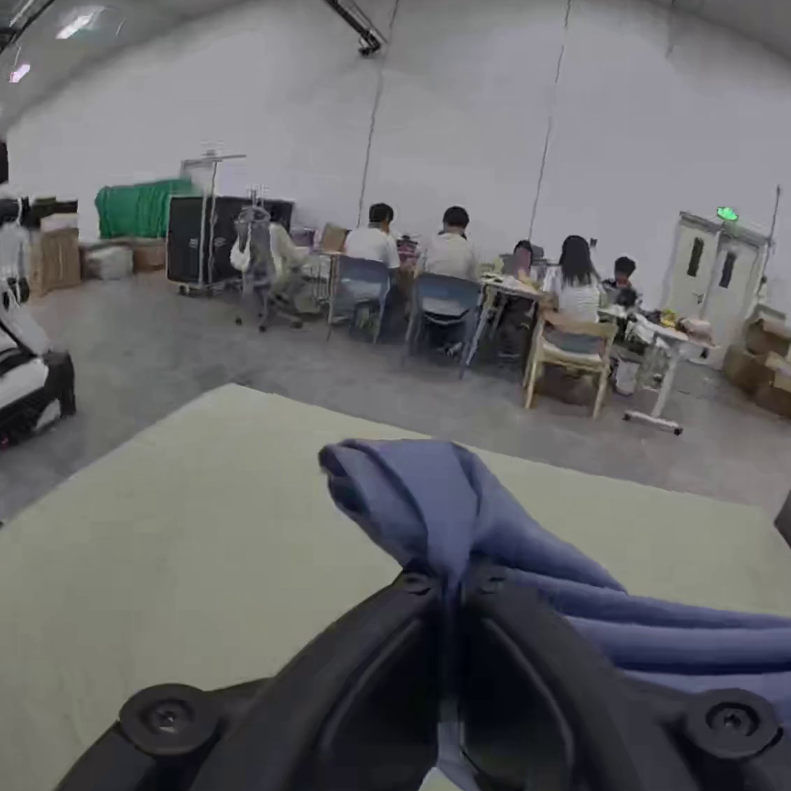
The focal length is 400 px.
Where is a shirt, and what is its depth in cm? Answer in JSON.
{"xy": [450, 257], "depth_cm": 277.4}
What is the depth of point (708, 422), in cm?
319.3
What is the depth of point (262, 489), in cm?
87.1
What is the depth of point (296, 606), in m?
0.60
